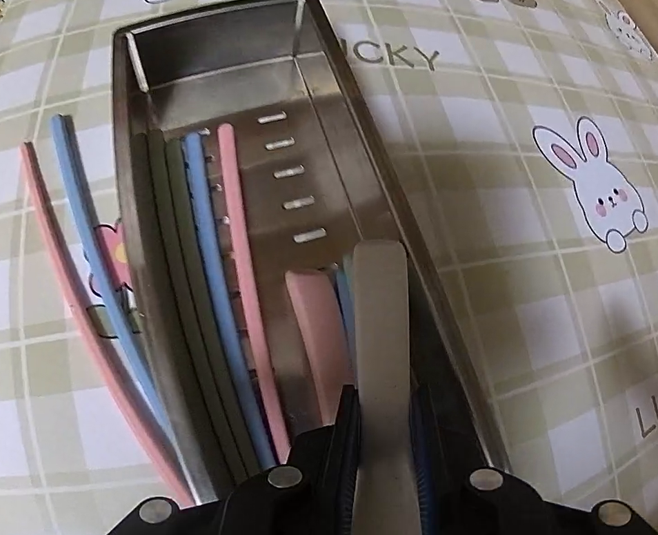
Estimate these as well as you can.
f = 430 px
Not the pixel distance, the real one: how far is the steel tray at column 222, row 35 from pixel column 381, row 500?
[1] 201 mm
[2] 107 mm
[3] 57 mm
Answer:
[1]
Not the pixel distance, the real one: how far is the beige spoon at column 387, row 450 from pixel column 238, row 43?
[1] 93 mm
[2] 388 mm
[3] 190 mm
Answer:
[3]
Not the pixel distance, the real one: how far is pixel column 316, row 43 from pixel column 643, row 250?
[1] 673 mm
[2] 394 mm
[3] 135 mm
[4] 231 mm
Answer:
[4]
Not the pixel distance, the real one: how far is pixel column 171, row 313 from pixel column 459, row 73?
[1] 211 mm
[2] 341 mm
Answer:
[1]
